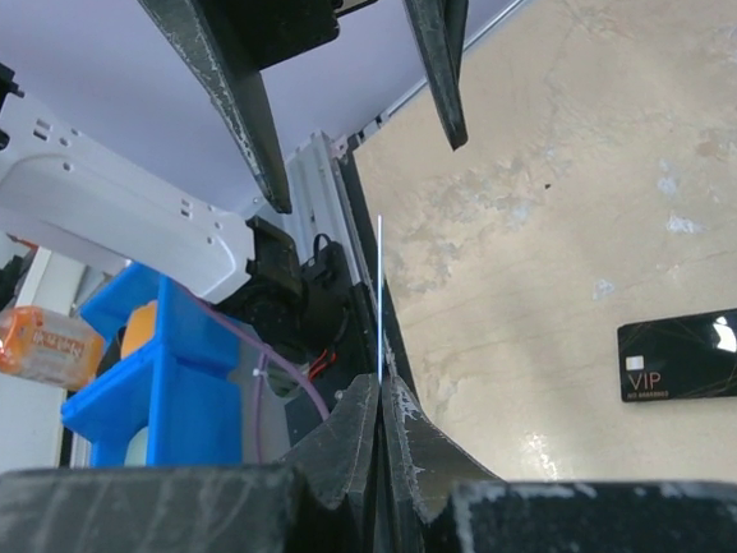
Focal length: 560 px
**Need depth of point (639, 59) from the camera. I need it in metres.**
0.467 m or so.

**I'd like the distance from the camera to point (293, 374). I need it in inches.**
Roughly 22.2 in from the viewpoint.

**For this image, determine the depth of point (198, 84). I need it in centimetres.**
Point (198, 84) sits about 66.3 cm away.

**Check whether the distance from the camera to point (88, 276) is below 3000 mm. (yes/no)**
Yes.

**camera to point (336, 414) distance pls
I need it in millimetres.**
It's about 107 mm away.

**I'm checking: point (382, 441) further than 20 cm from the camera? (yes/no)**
No.

